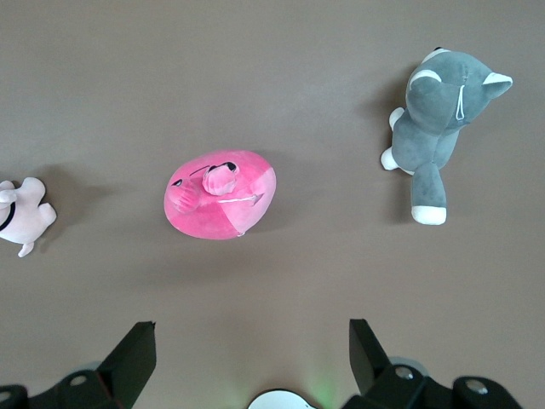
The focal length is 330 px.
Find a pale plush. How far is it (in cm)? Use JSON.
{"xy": [25, 219], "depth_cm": 58.1}
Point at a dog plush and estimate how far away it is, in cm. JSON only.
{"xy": [451, 87], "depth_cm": 44.9}
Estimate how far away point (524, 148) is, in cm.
60.8
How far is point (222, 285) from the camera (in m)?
0.67
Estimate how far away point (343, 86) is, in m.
0.59
